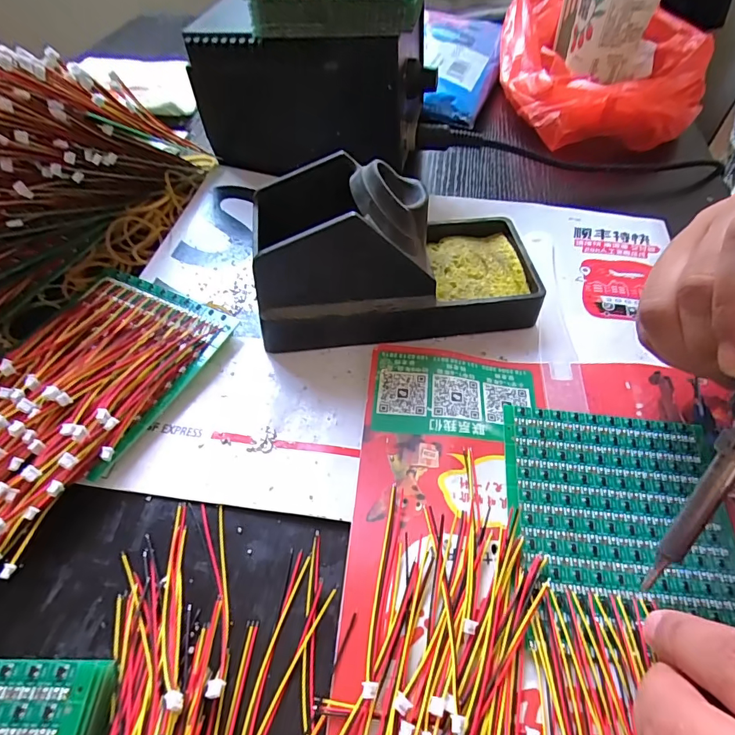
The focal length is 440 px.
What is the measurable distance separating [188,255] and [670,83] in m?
0.399

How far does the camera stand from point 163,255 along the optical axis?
0.903ft

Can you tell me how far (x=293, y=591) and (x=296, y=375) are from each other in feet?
0.336

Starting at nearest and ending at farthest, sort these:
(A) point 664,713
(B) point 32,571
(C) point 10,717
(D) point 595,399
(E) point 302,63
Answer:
(A) point 664,713 → (C) point 10,717 → (B) point 32,571 → (D) point 595,399 → (E) point 302,63

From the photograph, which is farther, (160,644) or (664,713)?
(160,644)

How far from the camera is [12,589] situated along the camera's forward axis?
0.563ft

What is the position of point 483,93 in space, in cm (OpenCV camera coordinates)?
(10.2, -23.6, 38.2)

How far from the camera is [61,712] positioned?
0.133 m

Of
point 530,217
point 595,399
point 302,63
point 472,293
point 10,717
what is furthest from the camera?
point 530,217

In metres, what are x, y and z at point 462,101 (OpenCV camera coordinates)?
(0.080, -0.221, 0.367)

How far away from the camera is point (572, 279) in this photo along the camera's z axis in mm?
268

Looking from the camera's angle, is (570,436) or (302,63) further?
(302,63)

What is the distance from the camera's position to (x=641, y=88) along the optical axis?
1.137 ft

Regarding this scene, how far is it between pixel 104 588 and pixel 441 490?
0.137m

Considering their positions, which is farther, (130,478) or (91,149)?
(91,149)

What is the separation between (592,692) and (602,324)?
183mm

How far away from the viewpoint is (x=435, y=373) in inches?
8.61

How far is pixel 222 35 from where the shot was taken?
27.8 cm

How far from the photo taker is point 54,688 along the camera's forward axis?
0.447 ft

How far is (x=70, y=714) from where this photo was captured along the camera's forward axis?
0.133 meters

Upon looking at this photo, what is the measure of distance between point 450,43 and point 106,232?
0.345 m

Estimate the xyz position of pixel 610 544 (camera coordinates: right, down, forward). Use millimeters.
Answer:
(99, 72, 171)
